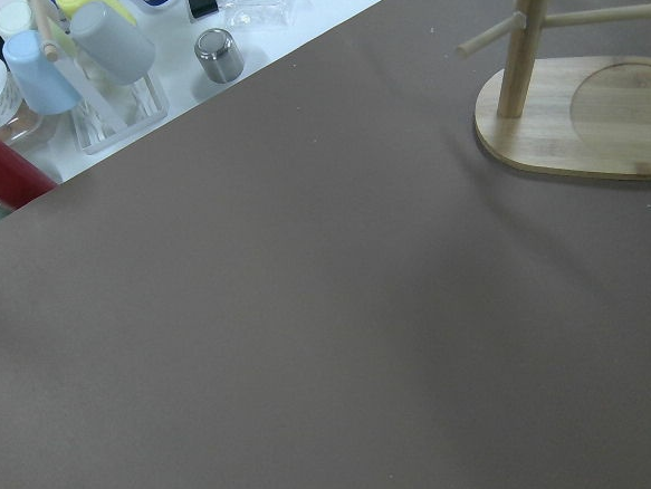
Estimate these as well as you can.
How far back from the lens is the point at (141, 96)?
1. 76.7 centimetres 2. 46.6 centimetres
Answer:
1
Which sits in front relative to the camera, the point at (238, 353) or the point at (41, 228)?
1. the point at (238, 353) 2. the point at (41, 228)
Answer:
1
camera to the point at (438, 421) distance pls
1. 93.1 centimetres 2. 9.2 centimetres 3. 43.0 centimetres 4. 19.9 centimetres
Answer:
3
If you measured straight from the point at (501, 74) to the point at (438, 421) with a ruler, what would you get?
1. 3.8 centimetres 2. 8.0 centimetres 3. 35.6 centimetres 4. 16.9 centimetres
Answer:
3
